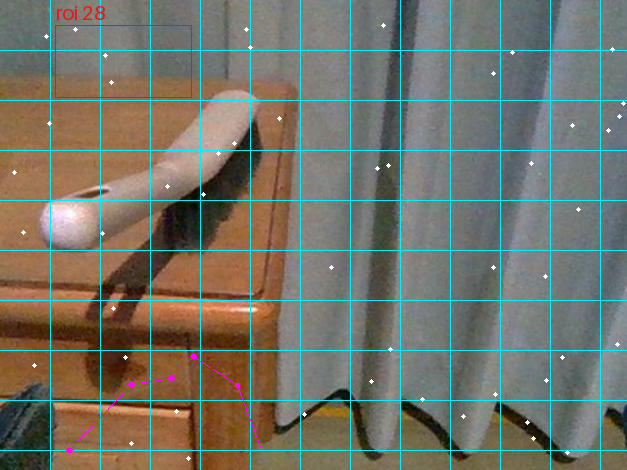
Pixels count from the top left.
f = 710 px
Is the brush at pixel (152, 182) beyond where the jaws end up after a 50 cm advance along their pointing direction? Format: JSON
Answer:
{"result": false}
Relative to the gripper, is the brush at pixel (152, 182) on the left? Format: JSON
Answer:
{"result": true}
